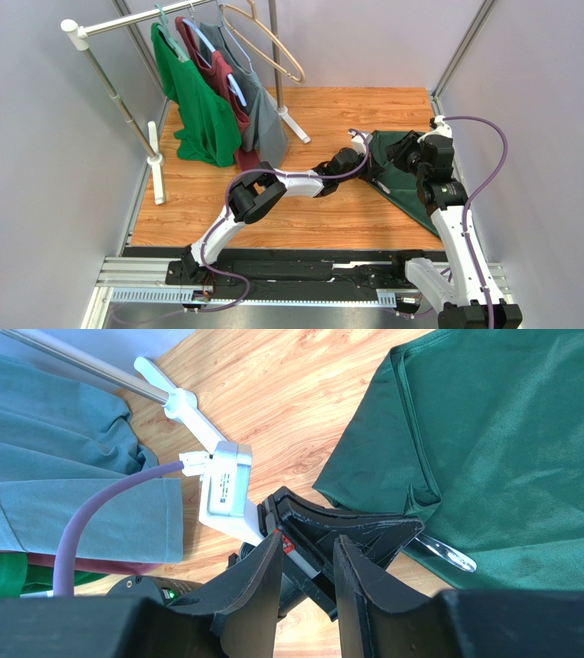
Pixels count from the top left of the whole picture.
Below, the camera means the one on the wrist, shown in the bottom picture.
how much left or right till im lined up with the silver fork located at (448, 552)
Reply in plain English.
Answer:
Around 14 centimetres to the right.
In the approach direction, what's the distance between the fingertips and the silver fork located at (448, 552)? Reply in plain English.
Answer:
8 centimetres forward.
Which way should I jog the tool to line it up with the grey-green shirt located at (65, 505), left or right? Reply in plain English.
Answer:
I'm going with left.
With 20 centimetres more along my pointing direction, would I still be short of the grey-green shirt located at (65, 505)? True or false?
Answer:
false
